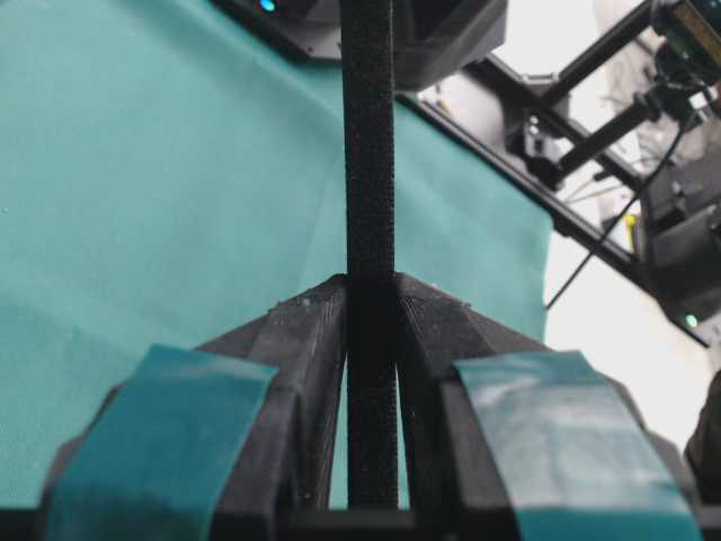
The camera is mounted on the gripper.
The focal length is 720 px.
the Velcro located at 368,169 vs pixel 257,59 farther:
Pixel 257,59
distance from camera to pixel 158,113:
44 cm
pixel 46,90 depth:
40 cm
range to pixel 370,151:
14 cm
